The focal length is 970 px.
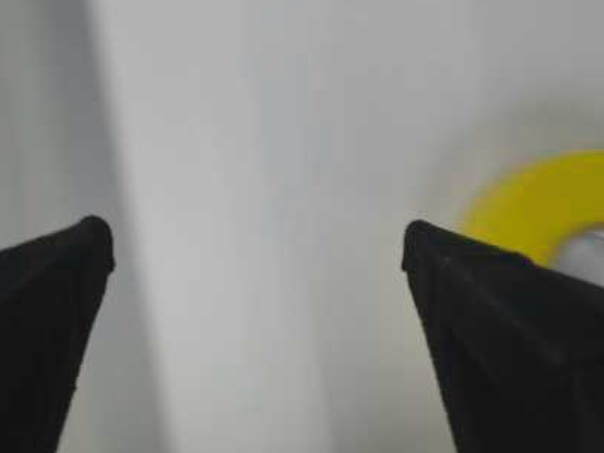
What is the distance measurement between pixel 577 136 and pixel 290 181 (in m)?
0.083

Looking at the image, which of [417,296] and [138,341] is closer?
[417,296]

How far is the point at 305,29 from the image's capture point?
257 mm

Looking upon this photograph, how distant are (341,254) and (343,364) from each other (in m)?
0.028

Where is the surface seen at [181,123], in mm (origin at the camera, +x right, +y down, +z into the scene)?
(-31, -27, 249)

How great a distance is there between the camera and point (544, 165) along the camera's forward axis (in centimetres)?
25.1

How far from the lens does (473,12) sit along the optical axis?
0.878 ft

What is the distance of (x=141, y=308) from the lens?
244 mm

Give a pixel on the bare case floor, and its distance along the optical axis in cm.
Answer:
[254,17], 25.5 cm

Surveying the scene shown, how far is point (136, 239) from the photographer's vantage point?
24.5 cm

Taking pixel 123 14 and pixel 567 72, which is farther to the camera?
pixel 567 72

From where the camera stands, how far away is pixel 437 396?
0.259 meters

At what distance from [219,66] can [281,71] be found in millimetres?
17

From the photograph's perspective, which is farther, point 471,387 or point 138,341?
point 138,341

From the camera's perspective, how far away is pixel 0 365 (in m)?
0.111

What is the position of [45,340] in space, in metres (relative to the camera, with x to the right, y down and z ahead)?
(-0.034, 0.015, 0.129)

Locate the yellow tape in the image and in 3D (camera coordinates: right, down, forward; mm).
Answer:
(583, 198), at (73, -7, 252)

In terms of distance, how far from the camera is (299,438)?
0.251 m

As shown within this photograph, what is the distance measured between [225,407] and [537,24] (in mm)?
135
